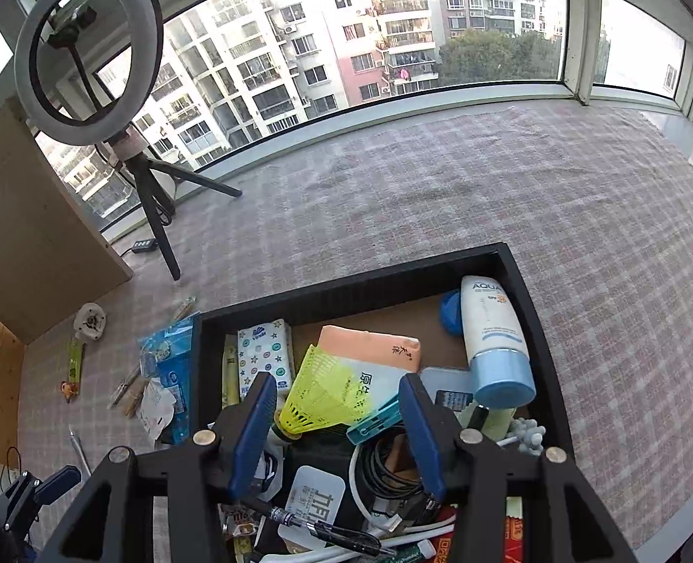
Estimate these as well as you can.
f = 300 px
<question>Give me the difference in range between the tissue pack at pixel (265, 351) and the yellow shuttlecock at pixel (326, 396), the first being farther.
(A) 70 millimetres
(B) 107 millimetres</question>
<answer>A</answer>
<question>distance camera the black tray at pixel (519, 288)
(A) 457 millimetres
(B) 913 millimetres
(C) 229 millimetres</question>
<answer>C</answer>
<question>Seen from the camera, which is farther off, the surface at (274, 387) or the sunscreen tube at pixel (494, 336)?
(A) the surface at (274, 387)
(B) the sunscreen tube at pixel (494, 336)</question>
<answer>B</answer>
